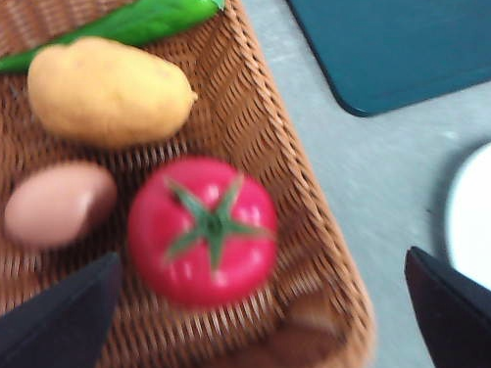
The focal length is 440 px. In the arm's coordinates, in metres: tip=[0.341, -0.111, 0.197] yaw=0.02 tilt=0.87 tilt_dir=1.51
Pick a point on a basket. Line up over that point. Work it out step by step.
Basket: pixel (268, 107)
Spot straight below the gripper: (240, 338)
Gap right in the image ≈ 0.010 m
Gap up in the image ≈ 0.124 m
Image right, in the arm's axes = (cos(yaw), sin(yaw)) = (cos(0.02), sin(0.02)) = (1.000, 0.020)
Image up, in the arm's axes = (-sin(yaw), cos(yaw)) = (-0.020, 1.000)
Move = gap right × image right + gap up × image up = 0.010 × (1.000, 0.020) + 0.124 × (-0.020, 1.000) = (0.008, 0.124) m
Target = tip + move = (0.341, -0.111) + (0.008, 0.124) = (0.349, 0.013) m
Distance to move = √(0.008² + 0.124²) = 0.124 m
Already lined up (within 0.02 m)? 0.124 ≥ 0.02, so no
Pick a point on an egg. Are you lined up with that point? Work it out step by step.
Egg: pixel (60, 202)
Spot straight below the gripper: (240, 338)
Gap right in the image ≈ -0.102 m
Gap up in the image ≈ 0.063 m
Image right, in the arm's axes = (cos(yaw), sin(yaw)) = (cos(0.02), sin(0.02)) = (1.000, 0.020)
Image up, in the arm's axes = (-sin(yaw), cos(yaw)) = (-0.020, 1.000)
Move = gap right × image right + gap up × image up = -0.102 × (1.000, 0.020) + 0.063 × (-0.020, 1.000) = (-0.103, 0.061) m
Target = tip + move = (0.341, -0.111) + (-0.103, 0.061) = (0.238, -0.050) m
Distance to move = √((-0.103)² + 0.061²) = 0.120 m
Lined up (within 0.02 m)? 0.120 ≥ 0.02, so no
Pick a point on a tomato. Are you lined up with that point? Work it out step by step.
Tomato: pixel (201, 229)
Spot straight below the gripper: (240, 338)
Gap right in the image ≈ -0.023 m
Gap up in the image ≈ 0.040 m
Image right, in the arm's axes = (cos(yaw), sin(yaw)) = (cos(0.02), sin(0.02)) = (1.000, 0.020)
Image up, in the arm's axes = (-sin(yaw), cos(yaw)) = (-0.020, 1.000)
Move = gap right × image right + gap up × image up = -0.023 × (1.000, 0.020) + 0.040 × (-0.020, 1.000) = (-0.024, 0.040) m
Target = tip + move = (0.341, -0.111) + (-0.024, 0.040) = (0.317, -0.071) m
Distance to move = √((-0.024)² + 0.040²) = 0.047 m
Lined up (within 0.02 m)? 0.047 ≥ 0.02, so no
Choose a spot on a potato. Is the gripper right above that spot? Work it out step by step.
Potato: pixel (109, 93)
Spot straight below the gripper: (240, 338)
Gap right in the image ≈ -0.081 m
Gap up in the image ≈ 0.120 m
Image right, in the arm's axes = (cos(yaw), sin(yaw)) = (cos(0.02), sin(0.02)) = (1.000, 0.020)
Image up, in the arm's axes = (-sin(yaw), cos(yaw)) = (-0.020, 1.000)
Move = gap right × image right + gap up × image up = -0.081 × (1.000, 0.020) + 0.120 × (-0.020, 1.000) = (-0.083, 0.118) m
Target = tip + move = (0.341, -0.111) + (-0.083, 0.118) = (0.258, 0.007) m
Distance to move = √((-0.083)² + 0.118²) = 0.144 m
Lined up (within 0.02 m)? 0.144 ≥ 0.02, so no
